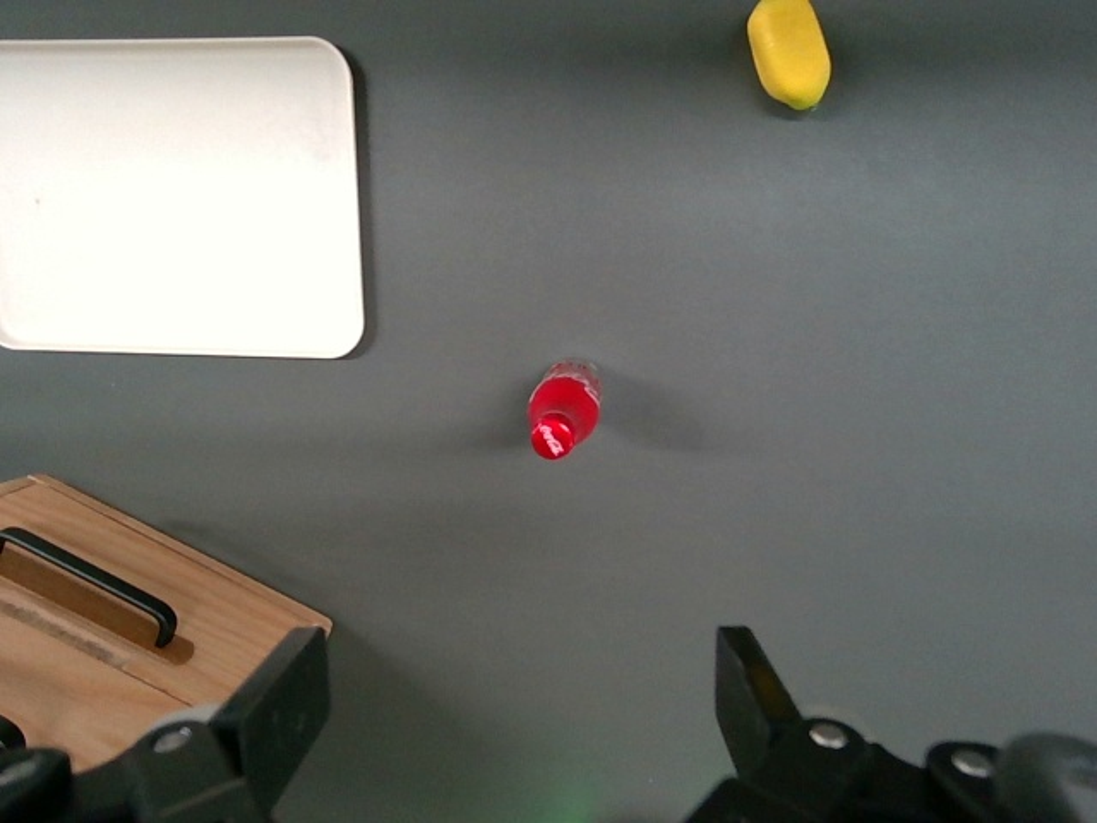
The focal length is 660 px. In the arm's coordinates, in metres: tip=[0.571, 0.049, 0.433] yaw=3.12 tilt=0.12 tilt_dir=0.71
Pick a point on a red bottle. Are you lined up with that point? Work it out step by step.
Red bottle: pixel (566, 402)
Where the gripper would land: (585, 387)
Error right in the picture ≈ -0.012 m
Error up in the picture ≈ -0.002 m
Picture right, in the arm's axes = (cos(yaw), sin(yaw)) = (cos(3.12), sin(3.12)) = (-1.000, 0.022)
Picture up, in the arm's axes = (-sin(yaw), cos(yaw)) = (-0.022, -1.000)
Move = error right · picture right + error up · picture up = -0.012 · (-1.000, 0.022) + (-0.002) · (-0.022, -1.000) = (0.012, 0.002) m
New position = tip + move = (0.571, 0.049) + (0.012, 0.002) = (0.583, 0.051) m
Distance to move = √(0.012² + 0.002²) = 0.012 m
Lined up (within 0.02 m)? 0.012 < 0.02, so yes
